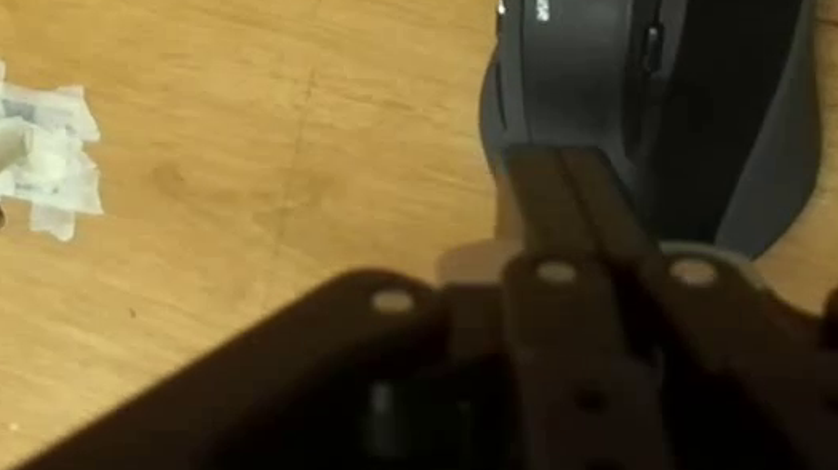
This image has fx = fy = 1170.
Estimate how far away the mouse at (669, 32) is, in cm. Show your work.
Physical size ≈ 6.3 cm
Edge pixels: (500, 3), (816, 58)
Size in the image = √((816 - 500)² + (58 - 3)²) = 321 px
Depth = focal length × physical size / size in the image = 1170 × 6.3 / 321 = 23.0 cm
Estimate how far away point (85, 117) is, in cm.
30.7
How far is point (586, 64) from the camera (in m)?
0.233
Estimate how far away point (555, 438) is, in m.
0.093
